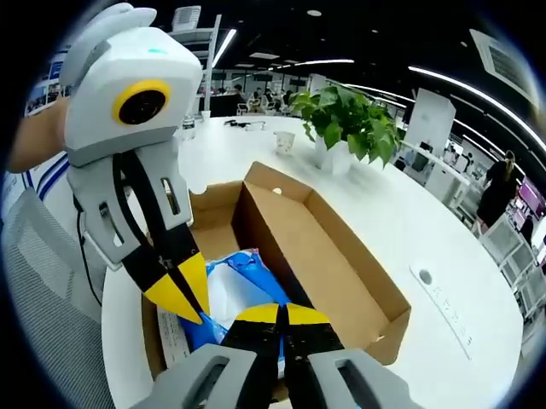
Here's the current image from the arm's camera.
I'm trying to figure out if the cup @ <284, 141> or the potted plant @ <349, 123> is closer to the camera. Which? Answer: Looks like the potted plant.
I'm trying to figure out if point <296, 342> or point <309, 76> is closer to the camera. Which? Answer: Looks like point <296, 342>.
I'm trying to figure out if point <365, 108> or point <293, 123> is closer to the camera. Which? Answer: Looks like point <365, 108>.
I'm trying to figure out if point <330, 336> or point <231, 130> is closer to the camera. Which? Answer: Looks like point <330, 336>.
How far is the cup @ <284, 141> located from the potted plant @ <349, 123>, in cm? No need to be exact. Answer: Roughly 26 centimetres in a straight line.
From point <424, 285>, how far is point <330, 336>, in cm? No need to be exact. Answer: I get 35 centimetres.
